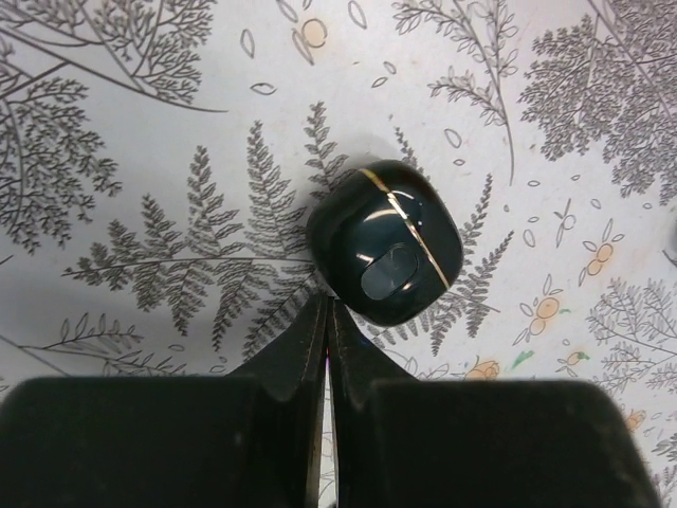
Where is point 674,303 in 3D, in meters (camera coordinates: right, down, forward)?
(0.188, 0.025, 0.224)

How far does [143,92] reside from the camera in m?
0.110

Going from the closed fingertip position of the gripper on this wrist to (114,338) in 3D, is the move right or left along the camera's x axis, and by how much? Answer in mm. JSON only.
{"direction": "left", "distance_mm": 67}

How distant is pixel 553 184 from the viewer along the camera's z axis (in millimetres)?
167

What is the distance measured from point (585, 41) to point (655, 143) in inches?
2.48

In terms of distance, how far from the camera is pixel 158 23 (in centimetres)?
10.6

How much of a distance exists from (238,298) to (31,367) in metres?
0.066

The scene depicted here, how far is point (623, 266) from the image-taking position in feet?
0.653

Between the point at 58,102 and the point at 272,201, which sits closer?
the point at 58,102

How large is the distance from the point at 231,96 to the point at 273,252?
0.163 ft

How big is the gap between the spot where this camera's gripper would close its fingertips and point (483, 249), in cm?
6.9

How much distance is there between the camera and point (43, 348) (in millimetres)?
126

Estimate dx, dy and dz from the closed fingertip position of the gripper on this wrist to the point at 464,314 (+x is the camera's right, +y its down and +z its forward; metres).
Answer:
(0.059, 0.006, 0.027)

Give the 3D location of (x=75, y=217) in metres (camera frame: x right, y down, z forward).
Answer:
(-0.072, -0.011, 0.116)

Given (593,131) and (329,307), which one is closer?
(329,307)

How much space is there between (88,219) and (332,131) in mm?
76

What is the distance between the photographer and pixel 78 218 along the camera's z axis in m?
0.116

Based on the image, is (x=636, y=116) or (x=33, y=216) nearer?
(x=33, y=216)

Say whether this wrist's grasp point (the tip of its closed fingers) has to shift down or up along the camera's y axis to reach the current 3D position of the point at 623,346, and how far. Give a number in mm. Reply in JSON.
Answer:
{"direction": "down", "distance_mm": 30}

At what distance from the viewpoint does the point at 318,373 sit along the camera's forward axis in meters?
0.088

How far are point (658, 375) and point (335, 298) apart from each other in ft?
0.744

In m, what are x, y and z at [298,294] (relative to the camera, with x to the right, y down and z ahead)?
(-0.011, 0.013, 0.147)

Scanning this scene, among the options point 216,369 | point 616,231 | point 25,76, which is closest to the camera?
point 25,76

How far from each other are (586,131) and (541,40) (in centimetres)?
4.3

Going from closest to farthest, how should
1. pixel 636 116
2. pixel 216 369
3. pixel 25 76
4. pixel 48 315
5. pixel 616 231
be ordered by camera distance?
1. pixel 25 76
2. pixel 48 315
3. pixel 216 369
4. pixel 636 116
5. pixel 616 231

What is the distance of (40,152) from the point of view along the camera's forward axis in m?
0.108

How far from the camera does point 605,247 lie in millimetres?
190
